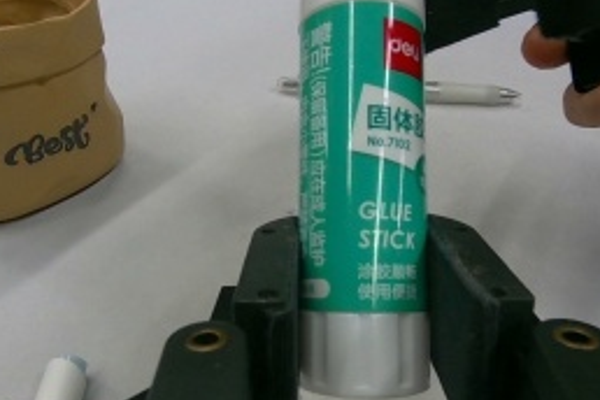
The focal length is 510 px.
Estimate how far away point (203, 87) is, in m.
0.30
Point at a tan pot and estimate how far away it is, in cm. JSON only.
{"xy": [8, 119], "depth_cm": 17.6}
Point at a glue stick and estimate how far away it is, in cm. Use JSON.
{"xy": [361, 194], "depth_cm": 7.9}
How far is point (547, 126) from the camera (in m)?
0.30
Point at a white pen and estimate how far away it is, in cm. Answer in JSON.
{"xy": [443, 91], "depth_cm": 30.6}
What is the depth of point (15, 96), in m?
0.17
